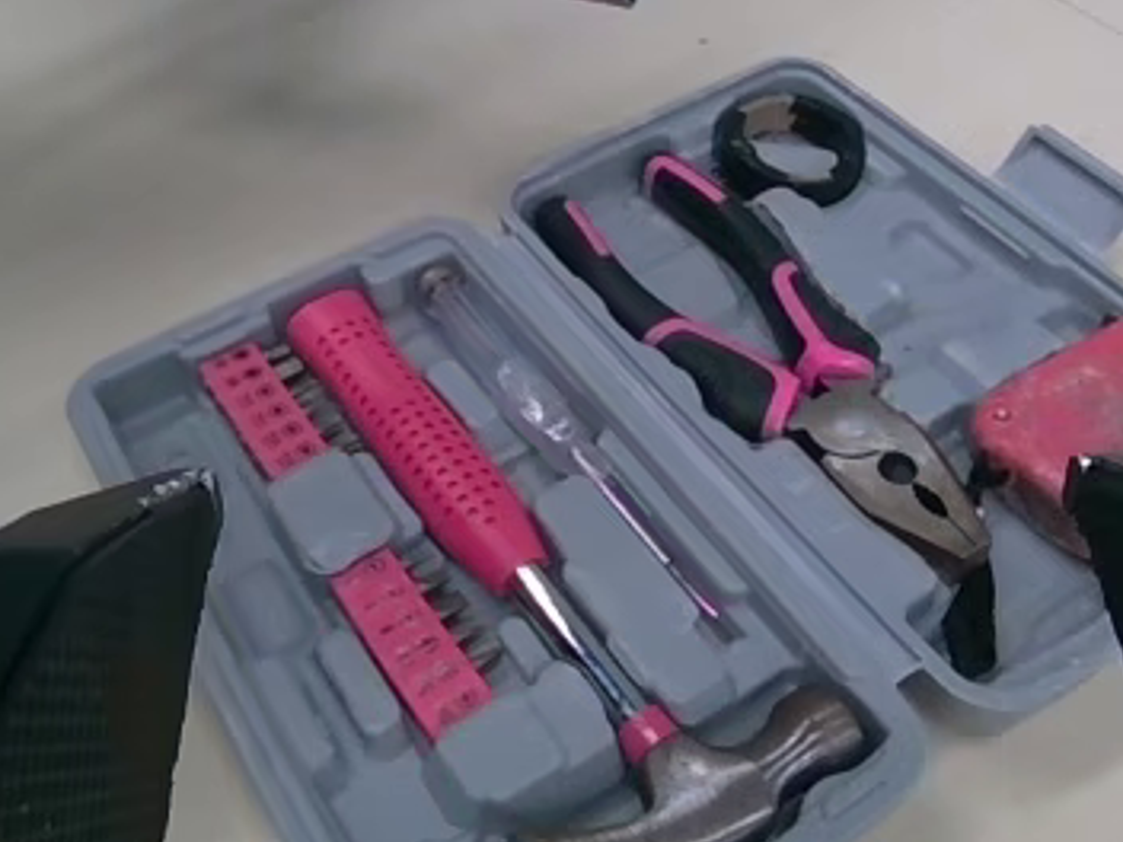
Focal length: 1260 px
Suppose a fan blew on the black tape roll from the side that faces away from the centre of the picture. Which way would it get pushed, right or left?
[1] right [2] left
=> 2
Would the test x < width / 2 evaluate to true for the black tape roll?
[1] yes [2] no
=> 2
